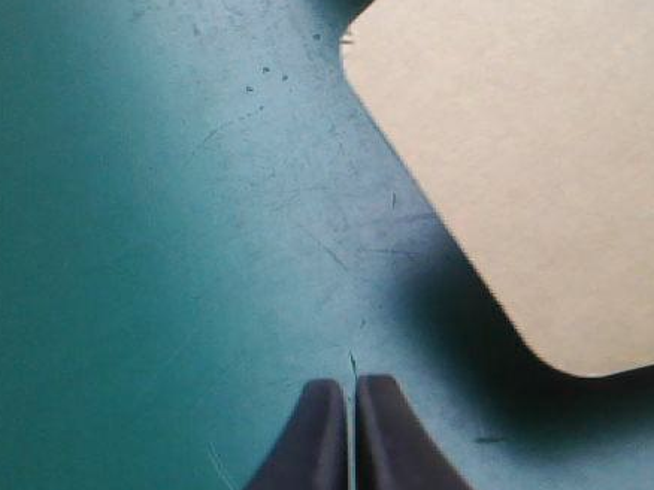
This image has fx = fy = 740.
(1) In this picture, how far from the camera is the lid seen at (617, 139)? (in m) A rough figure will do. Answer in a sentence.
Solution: From the viewpoint of this photo, the lid seen at (617, 139) is 0.17 meters away.
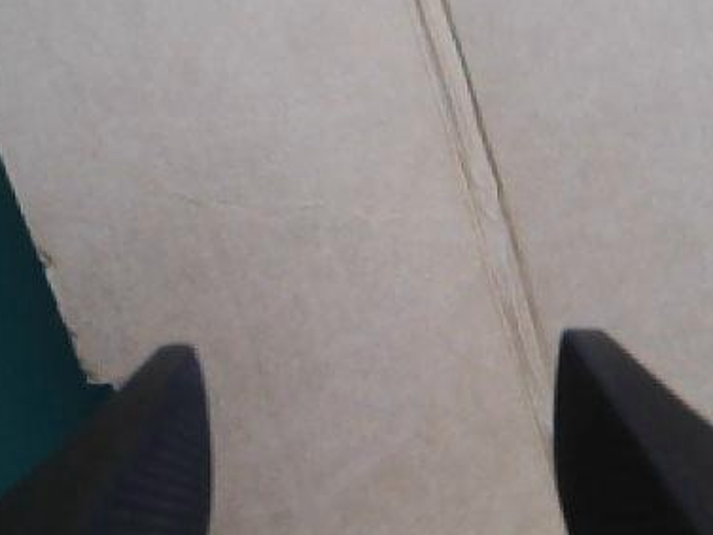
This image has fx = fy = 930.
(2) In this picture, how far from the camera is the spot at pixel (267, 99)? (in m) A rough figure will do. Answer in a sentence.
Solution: From the viewpoint of this photo, the spot at pixel (267, 99) is 0.22 meters away.
